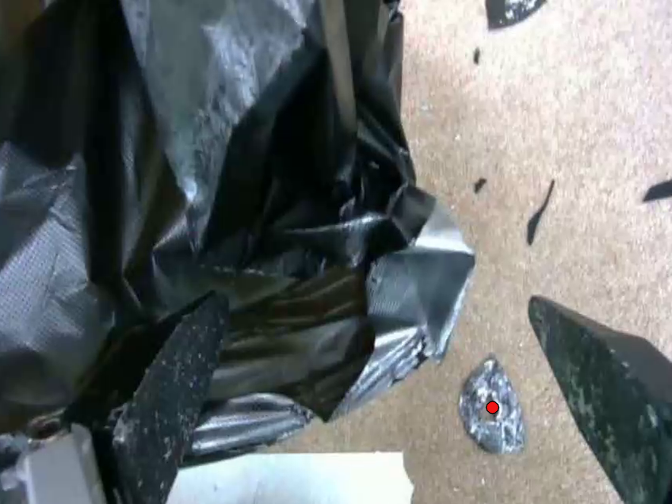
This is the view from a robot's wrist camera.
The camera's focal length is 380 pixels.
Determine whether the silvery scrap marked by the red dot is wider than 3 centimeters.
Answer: Yes
